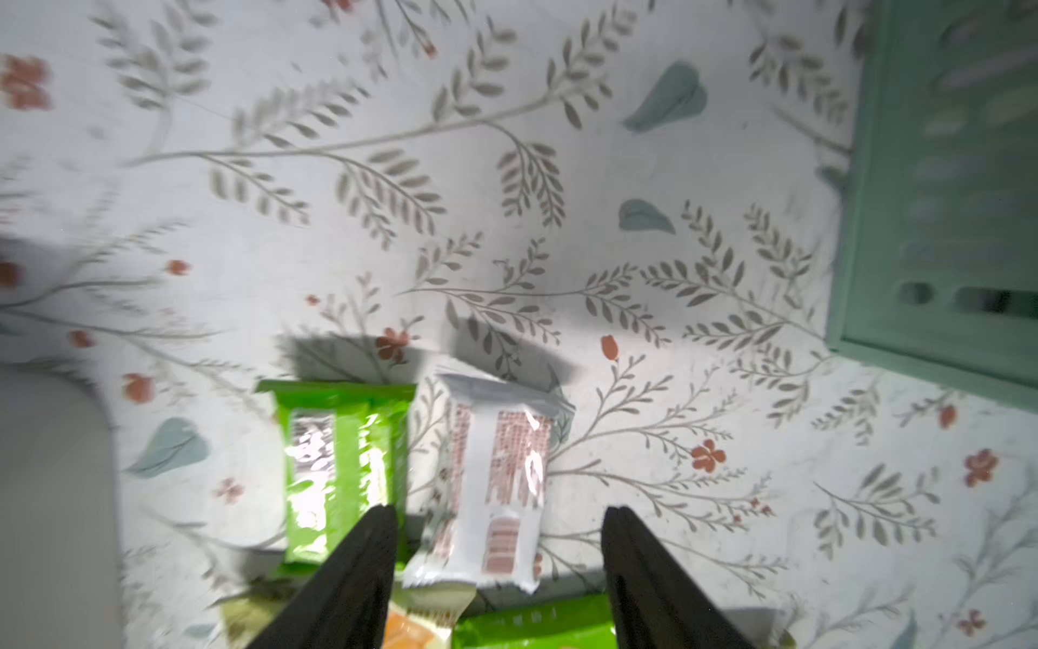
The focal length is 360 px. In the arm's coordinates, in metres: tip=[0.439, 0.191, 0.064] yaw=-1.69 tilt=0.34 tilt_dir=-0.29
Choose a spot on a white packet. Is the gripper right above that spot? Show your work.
White packet: pixel (493, 466)
Going straight down, the gripper lands at: (499, 452)
Error right in the picture ≈ -0.002 m
Error up in the picture ≈ -0.005 m
Picture right, in the arm's axes = (cos(yaw), sin(yaw)) = (cos(-1.69), sin(-1.69)) = (-0.119, -0.993)
Picture up, in the arm's axes = (-sin(yaw), cos(yaw)) = (0.993, -0.119)
Move = error right * picture right + error up * picture up = -0.002 * (-0.119, -0.993) + (-0.005) * (0.993, -0.119) = (-0.005, 0.003) m
Target = tip + move = (0.439, 0.191) + (-0.005, 0.003) = (0.434, 0.194) m
Distance to move = sqrt((-0.005)^2 + 0.003^2) = 0.006 m
Lined up (within 0.02 m)? 0.006 < 0.02, so yes
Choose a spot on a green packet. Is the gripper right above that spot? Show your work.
Green packet: pixel (336, 466)
Going straight down, the gripper lands at: (499, 452)
Error right in the picture ≈ -0.060 m
Error up in the picture ≈ -0.005 m
Picture right, in the arm's axes = (cos(yaw), sin(yaw)) = (cos(-1.69), sin(-1.69)) = (-0.119, -0.993)
Picture up, in the arm's axes = (-sin(yaw), cos(yaw)) = (0.993, -0.119)
Move = error right * picture right + error up * picture up = -0.060 * (-0.119, -0.993) + (-0.005) * (0.993, -0.119) = (0.002, 0.060) m
Target = tip + move = (0.439, 0.191) + (0.002, 0.060) = (0.441, 0.251) m
Distance to move = sqrt(0.002^2 + 0.060^2) = 0.060 m
Lined up (within 0.02 m)? 0.060 >= 0.02, so no
